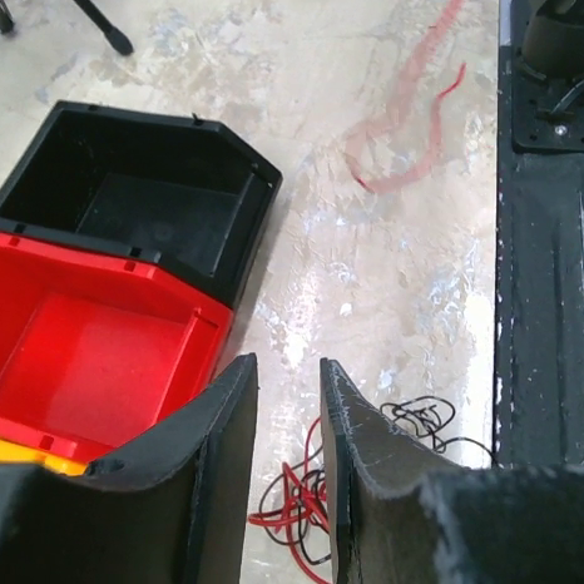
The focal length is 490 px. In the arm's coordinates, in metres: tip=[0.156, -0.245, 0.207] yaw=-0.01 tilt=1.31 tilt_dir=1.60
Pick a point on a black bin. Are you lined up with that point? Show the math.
Black bin: pixel (171, 192)
Where the gripper would land if lowered straight down: (337, 456)
Gap right in the image ≈ -0.140 m
Gap up in the image ≈ 0.222 m
Image right, in the arm's axes = (cos(yaw), sin(yaw)) = (cos(-0.01), sin(-0.01)) = (1.000, -0.010)
Image up, in the arm's axes = (-sin(yaw), cos(yaw)) = (0.010, 1.000)
Move = gap right × image right + gap up × image up = -0.140 × (1.000, -0.010) + 0.222 × (0.010, 1.000) = (-0.138, 0.223) m
Goal = tip + move = (0.156, -0.245) + (-0.138, 0.223) = (0.018, -0.022) m
Distance to move = √((-0.138)² + 0.223²) = 0.262 m
Lined up (within 0.02 m)? 0.262 ≥ 0.02, so no
